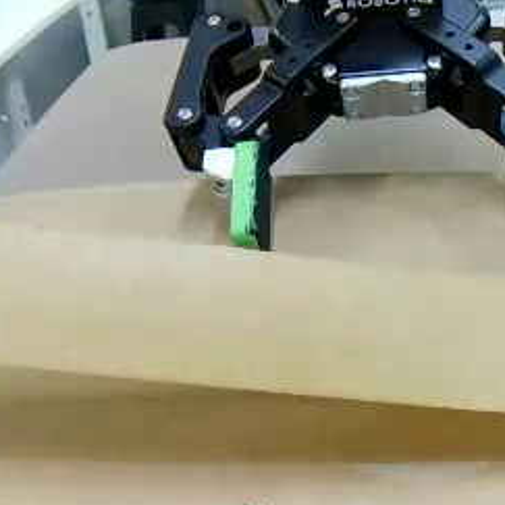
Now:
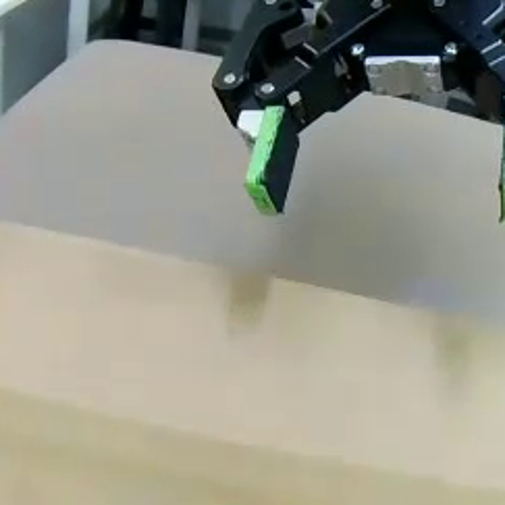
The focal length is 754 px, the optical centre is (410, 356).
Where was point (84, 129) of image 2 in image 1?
[111, 130]
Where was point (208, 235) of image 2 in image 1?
hidden
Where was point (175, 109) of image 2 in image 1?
hidden
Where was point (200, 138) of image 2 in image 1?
hidden
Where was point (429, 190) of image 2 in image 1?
hidden
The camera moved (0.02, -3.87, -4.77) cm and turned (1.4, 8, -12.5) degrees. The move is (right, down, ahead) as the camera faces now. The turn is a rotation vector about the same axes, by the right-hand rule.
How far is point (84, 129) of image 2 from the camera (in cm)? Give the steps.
Match in image 1: (111, 130)
Lens distortion: too large to triangulate
Estimated depth ≈ 61.2 cm
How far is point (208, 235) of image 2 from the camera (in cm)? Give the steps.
Match in image 1: hidden, so can't triangulate
Estimated depth ≈ 52.1 cm
